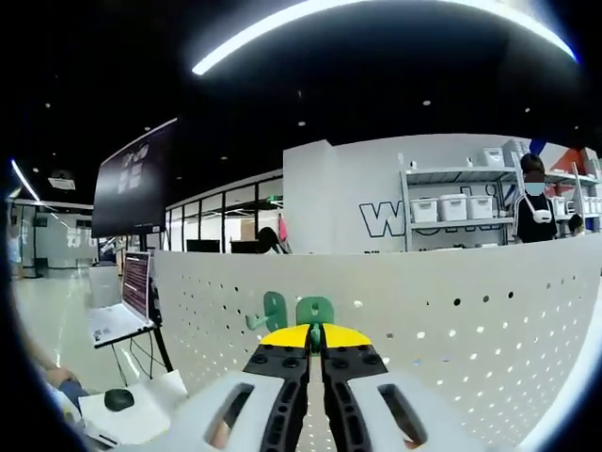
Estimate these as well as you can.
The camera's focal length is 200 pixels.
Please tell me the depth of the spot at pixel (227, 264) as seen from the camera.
20.5 cm
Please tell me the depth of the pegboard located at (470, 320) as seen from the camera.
10.5 cm
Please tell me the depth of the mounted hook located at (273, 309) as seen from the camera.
17.7 cm
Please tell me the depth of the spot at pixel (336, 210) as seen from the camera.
272.7 cm
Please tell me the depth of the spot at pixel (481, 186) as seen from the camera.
187.4 cm
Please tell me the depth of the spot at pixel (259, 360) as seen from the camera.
6.4 cm
